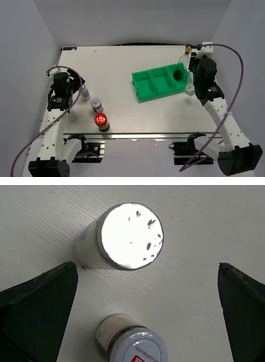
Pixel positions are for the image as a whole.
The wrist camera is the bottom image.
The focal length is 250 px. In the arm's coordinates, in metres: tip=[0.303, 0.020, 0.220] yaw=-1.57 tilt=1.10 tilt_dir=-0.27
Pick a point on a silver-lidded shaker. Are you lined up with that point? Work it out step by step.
Silver-lidded shaker: at (129, 237)
Going straight down, the gripper lands at: (112, 270)
Error right in the picture ≈ 0.012 m
Error up in the picture ≈ 0.027 m
Picture right, in the arm's axes = (cos(yaw), sin(yaw)) = (cos(-1.57), sin(-1.57)) = (0.001, -1.000)
Picture up, in the arm's axes = (-sin(yaw), cos(yaw)) = (1.000, 0.001)
Move = error right × picture right + error up × picture up = 0.012 × (0.001, -1.000) + 0.027 × (1.000, 0.001) = (0.027, -0.012) m
Goal = tip + move = (0.303, 0.020) + (0.027, -0.012) = (0.330, 0.008) m
Length of the move = √(0.027² + (-0.012)²) = 0.030 m
Lined up (within 0.02 m)? 0.030 ≥ 0.02, so no
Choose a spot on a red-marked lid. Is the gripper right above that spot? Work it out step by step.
Red-marked lid: at (138, 361)
Going straight down, the gripper lands at: (112, 270)
Error right in the picture ≈ 0.046 m
Error up in the picture ≈ -0.090 m
Picture right, in the arm's axes = (cos(yaw), sin(yaw)) = (cos(-1.57), sin(-1.57)) = (0.001, -1.000)
Picture up, in the arm's axes = (-sin(yaw), cos(yaw)) = (1.000, 0.001)
Move = error right × picture right + error up × picture up = 0.046 × (0.001, -1.000) + (-0.090) × (1.000, 0.001) = (-0.090, -0.046) m
Goal = tip + move = (0.303, 0.020) + (-0.090, -0.046) = (0.213, -0.026) m
Length of the move = √((-0.090)² + (-0.046)²) = 0.101 m
Lined up (within 0.02 m)? 0.101 ≥ 0.02, so no
